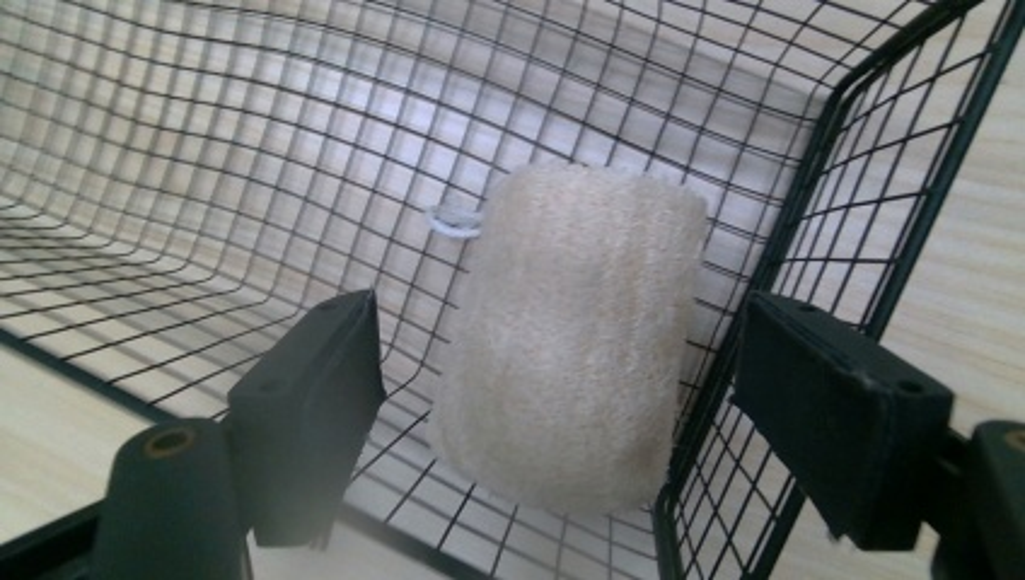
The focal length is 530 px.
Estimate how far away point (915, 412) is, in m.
0.060
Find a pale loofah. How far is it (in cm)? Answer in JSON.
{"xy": [552, 416], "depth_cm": 11.9}
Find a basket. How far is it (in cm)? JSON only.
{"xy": [240, 138], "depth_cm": 20.5}
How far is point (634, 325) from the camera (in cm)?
11.9
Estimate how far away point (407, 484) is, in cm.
19.5
